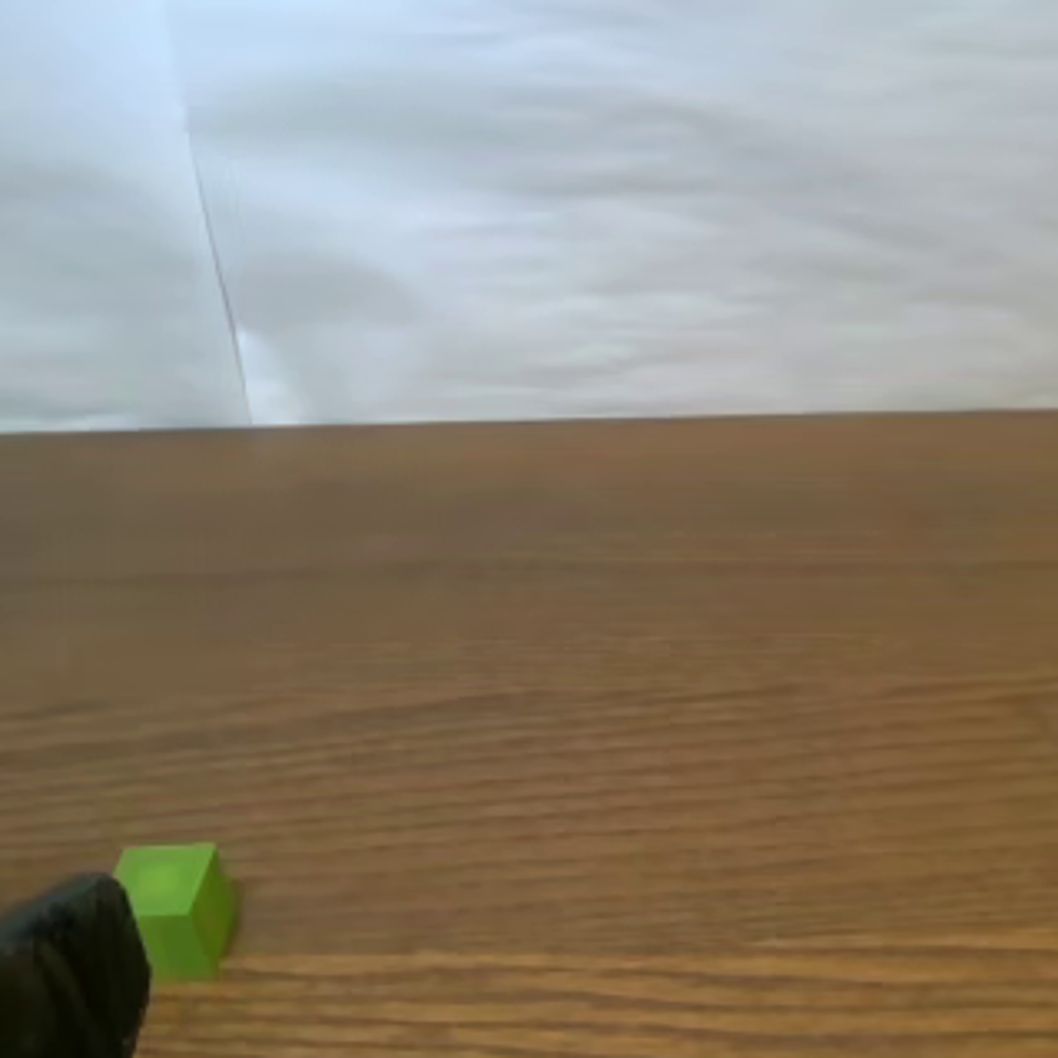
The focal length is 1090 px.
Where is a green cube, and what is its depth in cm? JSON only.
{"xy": [174, 877], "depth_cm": 30.3}
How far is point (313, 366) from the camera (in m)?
0.621
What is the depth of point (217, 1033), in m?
0.289
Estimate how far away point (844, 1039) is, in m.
0.283
